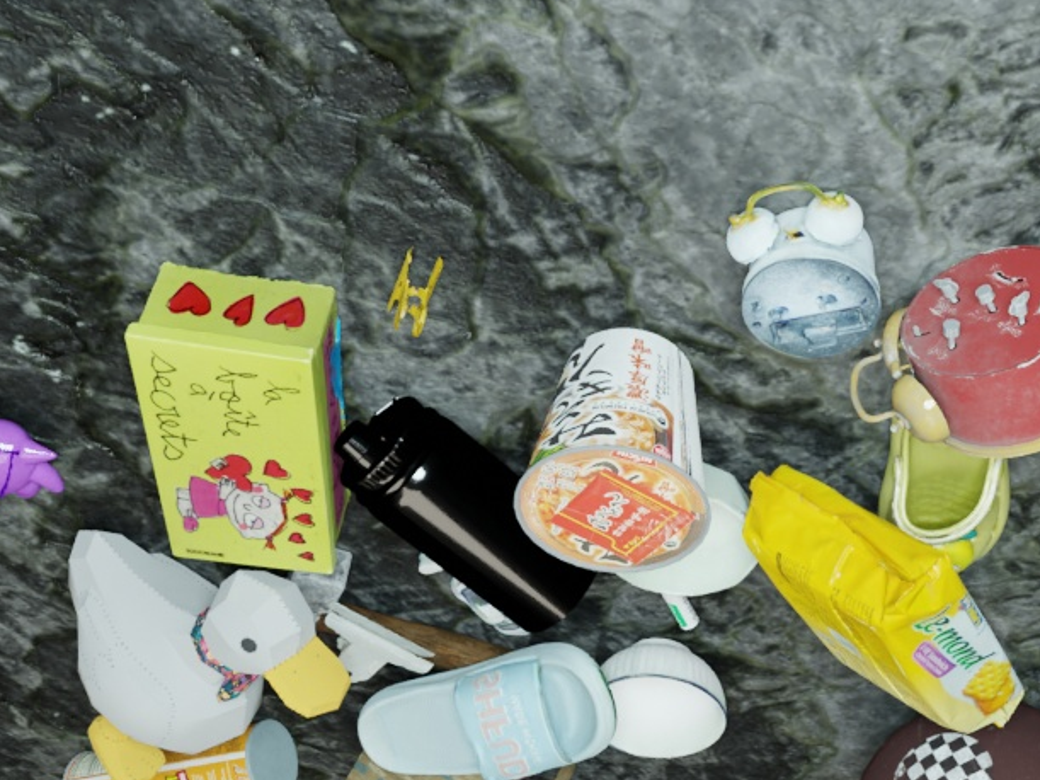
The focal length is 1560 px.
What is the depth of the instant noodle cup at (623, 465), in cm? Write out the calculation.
Edge pixels: (611, 328), (611, 571)
Physical span parallel to the image plane ≈ 15.8 cm
Span in pixels = 571 - 328 = 243 px
Distance = focal length · physical span / span in pixels = 1560 · 15.8 / 243 = 101.4 cm
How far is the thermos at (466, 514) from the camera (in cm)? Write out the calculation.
Edge pixels: (351, 421), (578, 604)
Physical span parallel to the image plane ≈ 20.5 cm
Span in pixels = √((578 - 351)² + (604 - 421)²) = 292 px
Distance = focal length · physical span / span in pixels = 1560 · 20.5 / 292 = 109.5 cm
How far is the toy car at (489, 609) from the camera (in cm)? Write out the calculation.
Edge pixels: (447, 578), (525, 636)
Physical span parallel to the image plane ≈ 7.8 cm
Span in pixels = √((525 - 447)² + (636 - 578)²) = 97 px
Distance = focal length · physical span / span in pixels = 1560 · 7.8 / 97 = 125.4 cm
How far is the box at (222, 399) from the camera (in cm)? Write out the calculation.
Edge pixels: (231, 273), (231, 564)
Physical span parallel to the image plane ≈ 19.7 cm
Span in pixels = 564 - 273 = 291 px
Distance = focal length · physical span / span in pixels = 1560 · 19.7 / 291 = 105.6 cm
